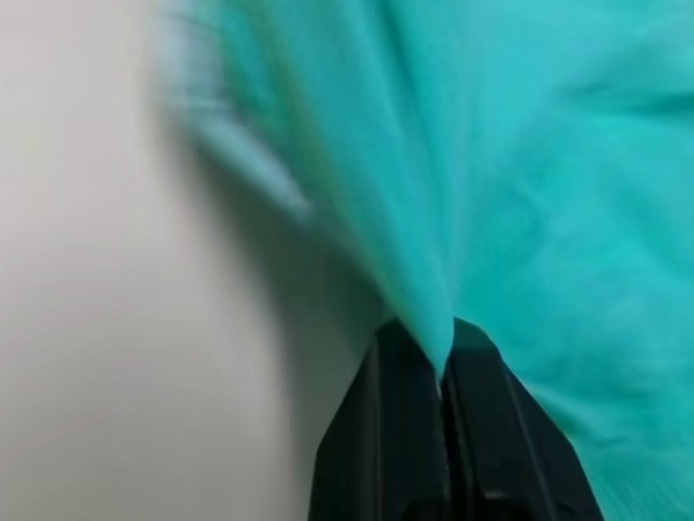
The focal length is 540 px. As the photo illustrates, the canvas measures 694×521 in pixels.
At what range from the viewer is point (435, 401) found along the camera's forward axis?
6.6cm

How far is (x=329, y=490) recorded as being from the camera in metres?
0.06

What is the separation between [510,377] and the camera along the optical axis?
0.07 m

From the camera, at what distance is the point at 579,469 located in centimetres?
6.2

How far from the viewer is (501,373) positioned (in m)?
0.07

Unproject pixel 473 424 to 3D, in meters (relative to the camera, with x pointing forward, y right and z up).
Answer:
(0.064, 0.015, -0.020)

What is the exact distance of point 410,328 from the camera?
0.07 m

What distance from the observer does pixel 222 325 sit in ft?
0.38

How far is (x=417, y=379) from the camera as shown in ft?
0.23

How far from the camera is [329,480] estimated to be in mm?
60

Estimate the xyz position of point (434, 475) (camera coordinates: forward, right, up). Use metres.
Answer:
(0.058, 0.010, -0.023)

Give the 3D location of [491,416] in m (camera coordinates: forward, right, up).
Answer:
(0.065, 0.018, -0.019)

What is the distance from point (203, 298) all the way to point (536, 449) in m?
0.08
